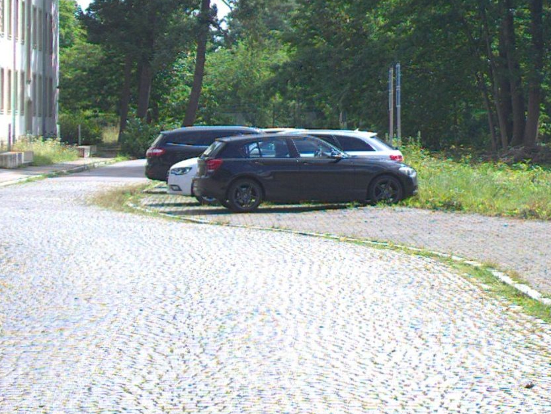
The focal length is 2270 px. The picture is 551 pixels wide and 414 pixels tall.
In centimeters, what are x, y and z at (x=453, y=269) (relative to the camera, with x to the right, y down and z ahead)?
(206, 72, 2620)

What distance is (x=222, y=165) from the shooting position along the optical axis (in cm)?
4263

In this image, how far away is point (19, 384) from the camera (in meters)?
13.6

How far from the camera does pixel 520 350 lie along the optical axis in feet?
54.2

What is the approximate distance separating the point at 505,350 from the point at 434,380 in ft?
7.64

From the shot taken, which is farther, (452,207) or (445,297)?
(452,207)

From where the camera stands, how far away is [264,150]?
42.7 metres

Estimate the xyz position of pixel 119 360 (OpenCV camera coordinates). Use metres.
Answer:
(-1.03, 1.01, 15.03)

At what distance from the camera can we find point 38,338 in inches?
655

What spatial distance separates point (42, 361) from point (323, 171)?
27.7 metres

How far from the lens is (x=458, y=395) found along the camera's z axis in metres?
13.4

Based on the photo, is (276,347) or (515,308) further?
(515,308)

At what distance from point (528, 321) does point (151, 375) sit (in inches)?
231

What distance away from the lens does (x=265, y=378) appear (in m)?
14.0

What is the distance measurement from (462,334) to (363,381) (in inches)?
149

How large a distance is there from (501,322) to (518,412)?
20.9 feet

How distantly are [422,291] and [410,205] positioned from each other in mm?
20371

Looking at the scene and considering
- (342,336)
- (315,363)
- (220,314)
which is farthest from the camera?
(220,314)

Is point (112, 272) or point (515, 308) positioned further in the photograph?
point (112, 272)

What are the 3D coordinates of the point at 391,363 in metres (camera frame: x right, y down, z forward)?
(0.78, 1.05, 15.21)

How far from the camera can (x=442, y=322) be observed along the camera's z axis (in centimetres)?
1861

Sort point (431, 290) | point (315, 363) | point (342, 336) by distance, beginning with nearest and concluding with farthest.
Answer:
1. point (315, 363)
2. point (342, 336)
3. point (431, 290)

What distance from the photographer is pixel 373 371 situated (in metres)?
14.5
